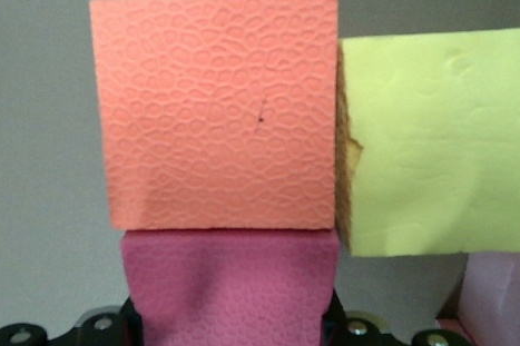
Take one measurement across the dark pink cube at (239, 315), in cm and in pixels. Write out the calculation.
Actual span ≈ 5.2 cm
Edges: (140, 315), (323, 315)
Apparent span = 323 - 140 = 183 px
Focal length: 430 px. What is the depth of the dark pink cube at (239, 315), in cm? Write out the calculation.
Distance from the camera = focal length · actual span / apparent span = 430 · 5.2 / 183 = 12.2 cm
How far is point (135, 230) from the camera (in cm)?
11.8
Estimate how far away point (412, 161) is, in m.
0.11
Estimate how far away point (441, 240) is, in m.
0.11
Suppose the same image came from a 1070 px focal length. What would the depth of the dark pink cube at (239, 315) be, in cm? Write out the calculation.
Distance from the camera = focal length · actual span / apparent span = 1070 · 5.2 / 183 = 30.4 cm
